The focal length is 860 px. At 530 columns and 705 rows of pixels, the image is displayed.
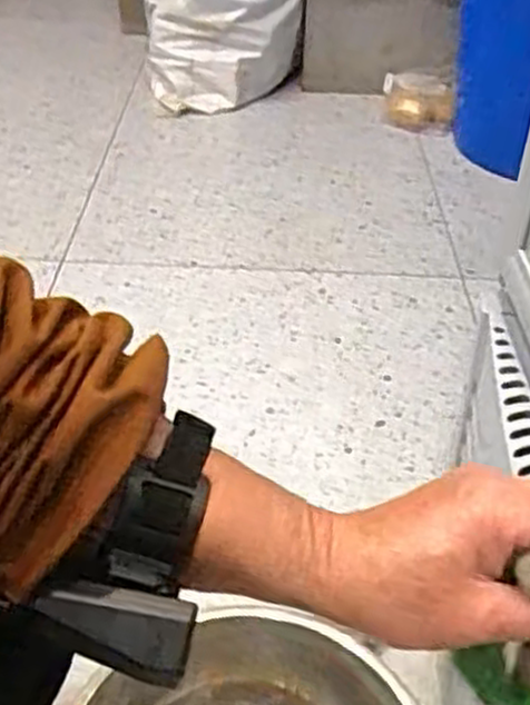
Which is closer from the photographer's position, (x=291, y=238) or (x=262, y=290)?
(x=262, y=290)

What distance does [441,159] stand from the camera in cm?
160.0

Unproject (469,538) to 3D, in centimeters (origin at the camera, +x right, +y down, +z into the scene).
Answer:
(8.4, 7.6, 35.5)

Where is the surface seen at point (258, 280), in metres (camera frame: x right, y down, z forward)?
(-0.009, -0.103, 1.212)

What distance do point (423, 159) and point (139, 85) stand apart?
61.4 centimetres

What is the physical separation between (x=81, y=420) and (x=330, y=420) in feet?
2.20

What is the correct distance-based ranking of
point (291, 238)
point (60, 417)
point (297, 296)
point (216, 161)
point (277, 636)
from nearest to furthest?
1. point (60, 417)
2. point (277, 636)
3. point (297, 296)
4. point (291, 238)
5. point (216, 161)

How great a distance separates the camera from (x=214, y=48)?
5.639ft

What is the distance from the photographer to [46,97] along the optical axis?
1.79 meters

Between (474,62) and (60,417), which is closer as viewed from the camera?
(60,417)

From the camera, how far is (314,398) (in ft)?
3.32

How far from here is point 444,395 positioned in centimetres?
102.2

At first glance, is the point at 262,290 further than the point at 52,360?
Yes

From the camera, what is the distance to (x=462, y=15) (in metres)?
1.66

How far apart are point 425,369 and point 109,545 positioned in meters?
0.75

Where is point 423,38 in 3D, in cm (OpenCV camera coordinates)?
(32.5, -64.6, 173.8)

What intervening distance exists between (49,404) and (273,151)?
1309 millimetres

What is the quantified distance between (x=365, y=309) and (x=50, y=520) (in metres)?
0.87

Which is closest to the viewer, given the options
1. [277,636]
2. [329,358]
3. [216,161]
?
[277,636]

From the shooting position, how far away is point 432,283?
1.23 metres

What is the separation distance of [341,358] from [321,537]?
71.8cm

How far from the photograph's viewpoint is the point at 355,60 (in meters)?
1.87

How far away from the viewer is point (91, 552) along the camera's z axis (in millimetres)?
362
